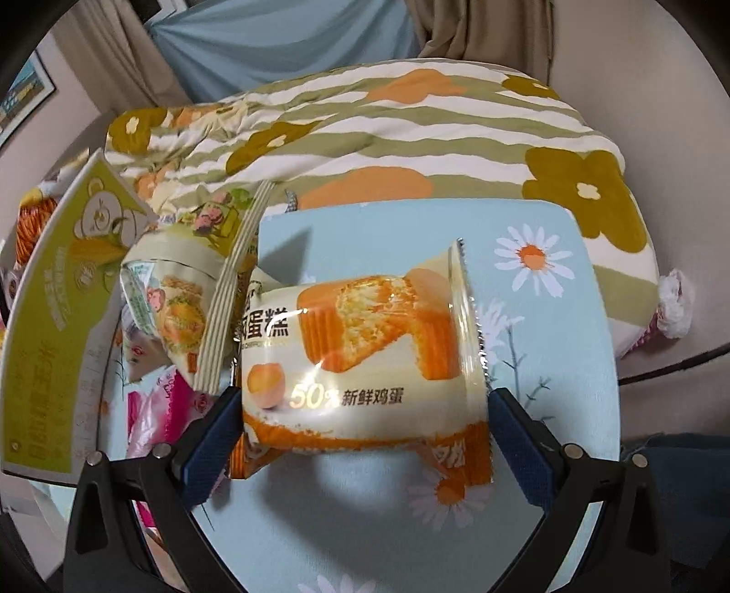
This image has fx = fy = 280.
Tell me the distance from the camera to the spot at pixel (280, 492). Report lengths in cm. Answer in a sentence.
Its depth is about 12.2 cm.
From where this photo was taken, how far away is the spot at pixel (475, 227) in cm? Tell me briefly.
Approximately 16.6 cm.
Between the spot at pixel (584, 270) and the spot at pixel (353, 535), which is at greater depth? Answer in a sentence.
The spot at pixel (584, 270) is further away.
Find the depth of the spot at pixel (415, 540). Report lengths in cm. Tell me briefly.
Around 10.1 cm.
In this picture, how far from the camera is the spot at pixel (415, 344) in cm? Tell me briefly.
9.1 cm or so.
What is the depth value of the spot at pixel (476, 114) in cm? Tell me briefly.
Approximately 50.3 cm.
Based on this photo, what's the distance between the spot at pixel (415, 344) and the spot at pixel (353, 535) in cm? Tell me briefly.
roughly 10.5 cm
